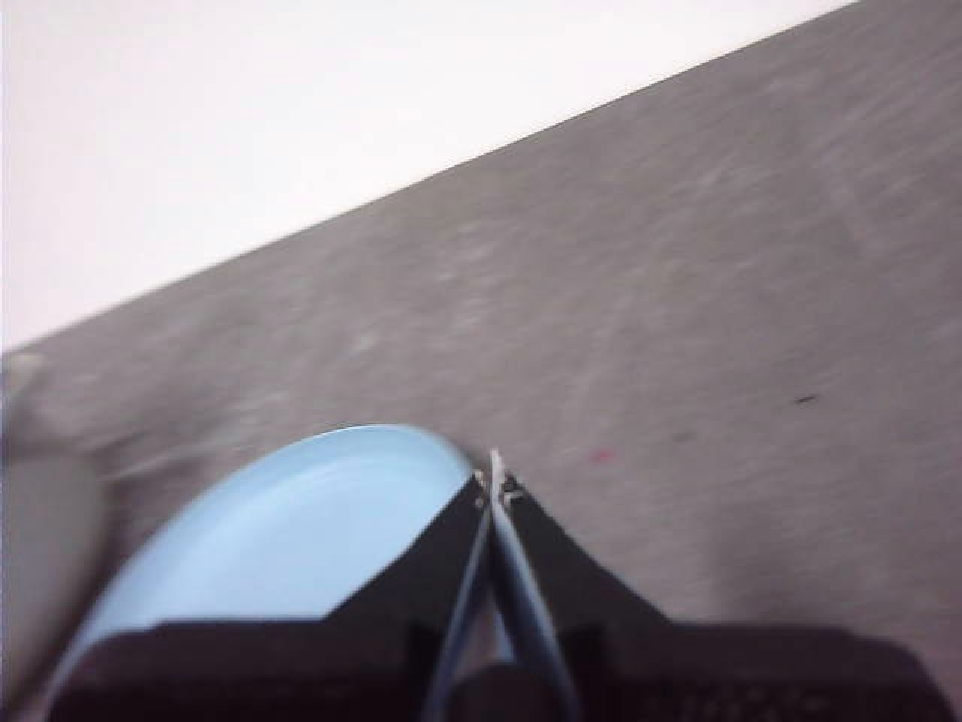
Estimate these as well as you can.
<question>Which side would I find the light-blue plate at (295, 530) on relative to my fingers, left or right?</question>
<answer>Left.</answer>
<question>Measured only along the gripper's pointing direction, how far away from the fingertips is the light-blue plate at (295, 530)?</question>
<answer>About 17.2 centimetres.</answer>
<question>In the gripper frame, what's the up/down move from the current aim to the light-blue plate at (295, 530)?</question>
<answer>Down by 13.1 centimetres.</answer>
